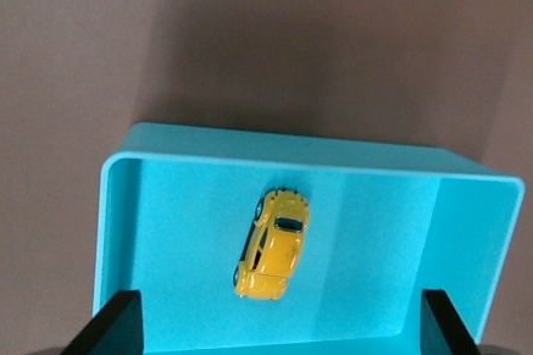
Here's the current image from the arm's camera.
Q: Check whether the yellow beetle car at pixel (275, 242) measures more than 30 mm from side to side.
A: Yes.
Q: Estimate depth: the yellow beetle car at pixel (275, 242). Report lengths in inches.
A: 15.8 in.
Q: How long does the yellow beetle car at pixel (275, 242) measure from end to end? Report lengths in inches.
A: 4.0 in.
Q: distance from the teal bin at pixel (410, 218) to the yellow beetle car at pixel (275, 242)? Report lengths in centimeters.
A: 15.6 cm.
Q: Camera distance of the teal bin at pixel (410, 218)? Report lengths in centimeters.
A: 48.5 cm.
